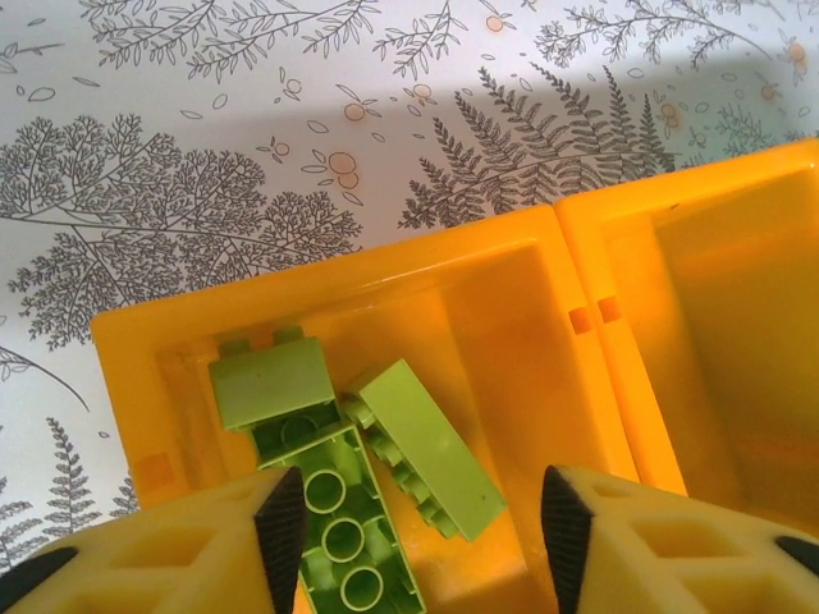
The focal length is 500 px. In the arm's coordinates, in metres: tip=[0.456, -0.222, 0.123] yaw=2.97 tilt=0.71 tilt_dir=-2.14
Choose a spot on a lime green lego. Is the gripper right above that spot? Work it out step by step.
Lime green lego: pixel (413, 438)
Spot straight below the gripper: (355, 457)
Offset right in the image ≈ 0.020 m
Offset up in the image ≈ 0.006 m
Image right, in the arm's axes = (cos(yaw), sin(yaw)) = (cos(2.97), sin(2.97)) = (-0.985, 0.171)
Image up, in the arm's axes = (-sin(yaw), cos(yaw)) = (-0.171, -0.985)
Move = offset right · image right + offset up · image up = 0.020 · (-0.985, 0.171) + 0.006 · (-0.171, -0.985) = (-0.021, -0.002) m
New position = tip + move = (0.456, -0.222) + (-0.021, -0.002) = (0.435, -0.224) m
Length of the move = √((-0.021)² + (-0.002)²) = 0.021 m
Lined up (within 0.02 m)? 0.021 ≥ 0.02, so no
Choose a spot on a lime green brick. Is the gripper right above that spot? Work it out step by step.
Lime green brick: pixel (279, 380)
Spot straight below the gripper: (355, 457)
Offset right in the image ≈ -0.024 m
Offset up in the image ≈ 0.023 m
Image right, in the arm's axes = (cos(yaw), sin(yaw)) = (cos(2.97), sin(2.97)) = (-0.985, 0.171)
Image up, in the arm's axes = (-sin(yaw), cos(yaw)) = (-0.171, -0.985)
Move = offset right · image right + offset up · image up = -0.024 · (-0.985, 0.171) + 0.023 · (-0.171, -0.985) = (0.020, -0.027) m
New position = tip + move = (0.456, -0.222) + (0.020, -0.027) = (0.476, -0.249) m
Length of the move = √(0.020² + (-0.027)²) = 0.034 m
Lined up (within 0.02 m)? 0.034 ≥ 0.02, so no
